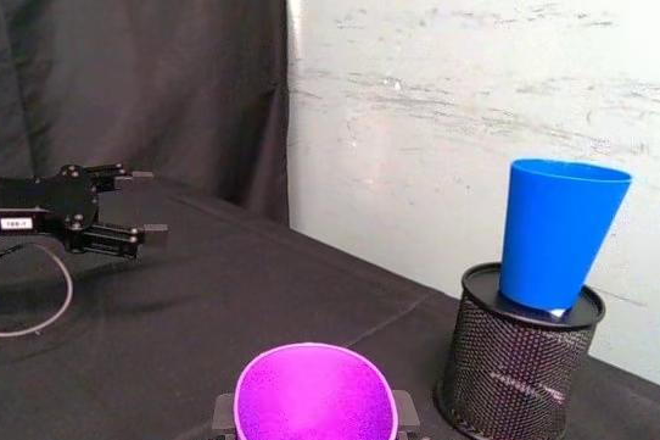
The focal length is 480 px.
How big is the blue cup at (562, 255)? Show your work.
Real size ≈ 9.4 cm
Edges: (557, 310), (572, 162)
Size in pixels = √((572 − 557)² + (310 − 162)²) = 149 px
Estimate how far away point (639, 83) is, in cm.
55.0
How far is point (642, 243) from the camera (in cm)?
58.3
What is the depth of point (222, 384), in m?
0.361
